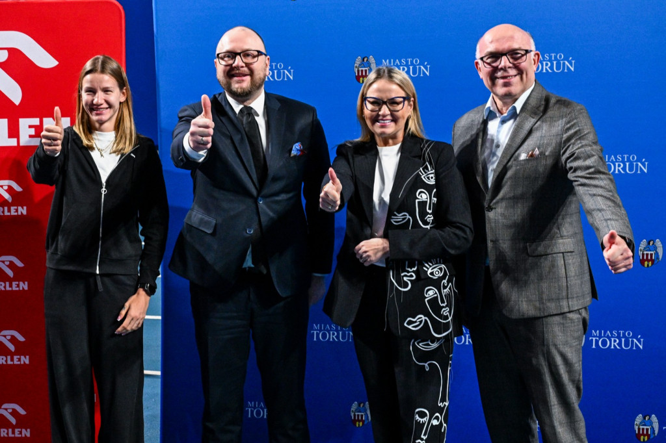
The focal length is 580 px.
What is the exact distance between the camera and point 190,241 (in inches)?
98.3

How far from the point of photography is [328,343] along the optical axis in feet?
11.0

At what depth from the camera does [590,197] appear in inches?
81.9

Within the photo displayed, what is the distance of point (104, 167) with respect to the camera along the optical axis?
2527mm

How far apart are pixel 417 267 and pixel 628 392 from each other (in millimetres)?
1704

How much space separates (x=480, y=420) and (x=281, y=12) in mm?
2527

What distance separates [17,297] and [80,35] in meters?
1.40

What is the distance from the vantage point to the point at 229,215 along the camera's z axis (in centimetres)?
245

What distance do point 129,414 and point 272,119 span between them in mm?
1430

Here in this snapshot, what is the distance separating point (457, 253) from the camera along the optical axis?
224 cm

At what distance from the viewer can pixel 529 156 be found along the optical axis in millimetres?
2264

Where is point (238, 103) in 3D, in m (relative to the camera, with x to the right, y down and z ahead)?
(-0.41, -0.52, 2.54)

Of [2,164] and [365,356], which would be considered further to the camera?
[2,164]

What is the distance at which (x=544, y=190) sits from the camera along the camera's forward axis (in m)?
2.27

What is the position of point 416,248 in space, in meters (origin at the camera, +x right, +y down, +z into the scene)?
(0.31, 0.10, 2.18)

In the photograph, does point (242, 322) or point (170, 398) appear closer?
point (242, 322)

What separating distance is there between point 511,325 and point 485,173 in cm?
63

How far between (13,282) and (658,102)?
3465 millimetres

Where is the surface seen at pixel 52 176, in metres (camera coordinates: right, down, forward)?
(-1.18, -0.19, 2.45)

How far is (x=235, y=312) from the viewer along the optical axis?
2.52 metres
